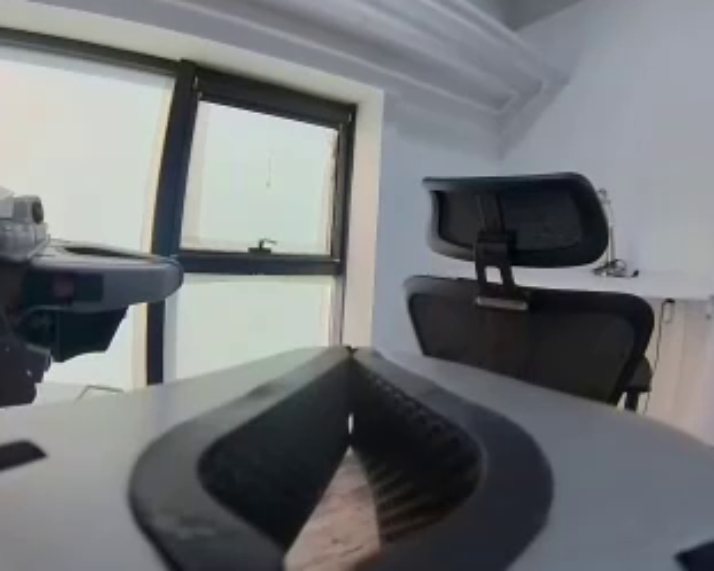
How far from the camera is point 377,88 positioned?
5.009 ft

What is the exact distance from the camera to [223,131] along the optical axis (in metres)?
1.470

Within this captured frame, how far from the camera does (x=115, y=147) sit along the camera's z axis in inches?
48.29

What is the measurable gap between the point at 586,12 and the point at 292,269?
229.5cm

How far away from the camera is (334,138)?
5.853ft

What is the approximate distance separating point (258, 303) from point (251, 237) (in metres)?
0.330

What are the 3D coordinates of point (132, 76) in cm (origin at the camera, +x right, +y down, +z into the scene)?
(-101.5, -85.6, 117.7)

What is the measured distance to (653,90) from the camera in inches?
48.86

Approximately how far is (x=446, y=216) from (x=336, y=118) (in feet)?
4.379

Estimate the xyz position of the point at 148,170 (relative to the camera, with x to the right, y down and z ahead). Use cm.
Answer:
(-92.1, -45.6, 132.2)

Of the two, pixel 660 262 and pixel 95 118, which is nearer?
pixel 95 118

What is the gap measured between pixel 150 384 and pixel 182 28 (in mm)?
1490

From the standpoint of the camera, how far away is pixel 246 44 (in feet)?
3.819

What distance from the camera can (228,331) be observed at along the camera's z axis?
1.660 meters

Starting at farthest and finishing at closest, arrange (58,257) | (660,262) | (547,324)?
(660,262)
(547,324)
(58,257)

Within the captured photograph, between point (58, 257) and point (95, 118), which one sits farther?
point (95, 118)

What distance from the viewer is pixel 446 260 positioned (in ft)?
6.335

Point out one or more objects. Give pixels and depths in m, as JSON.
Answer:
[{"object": "white bench", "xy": [669, 285], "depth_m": 1.119}]
